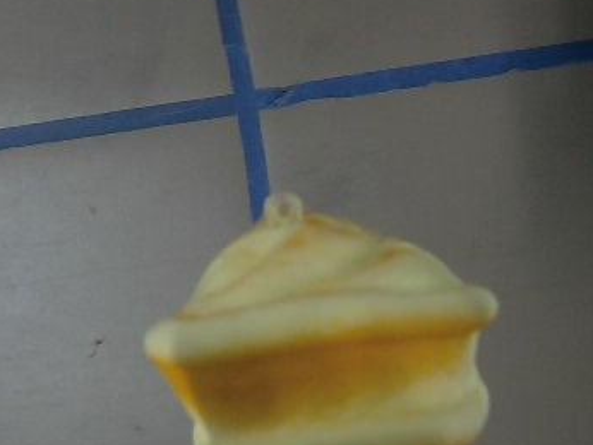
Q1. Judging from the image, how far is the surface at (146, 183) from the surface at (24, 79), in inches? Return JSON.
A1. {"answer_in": 2.9}

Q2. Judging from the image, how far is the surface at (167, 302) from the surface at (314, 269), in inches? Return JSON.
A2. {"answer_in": 11.1}

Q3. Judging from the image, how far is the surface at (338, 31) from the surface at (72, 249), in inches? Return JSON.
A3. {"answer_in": 6.5}

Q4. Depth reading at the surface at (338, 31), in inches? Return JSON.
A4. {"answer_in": 14.1}

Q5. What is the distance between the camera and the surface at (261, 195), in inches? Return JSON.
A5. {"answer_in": 15.0}

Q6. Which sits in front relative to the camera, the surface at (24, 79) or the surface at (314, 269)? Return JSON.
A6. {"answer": "surface at (314, 269)"}

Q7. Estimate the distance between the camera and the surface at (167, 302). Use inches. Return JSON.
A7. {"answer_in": 15.6}

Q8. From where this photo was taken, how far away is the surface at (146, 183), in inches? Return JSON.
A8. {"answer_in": 14.9}

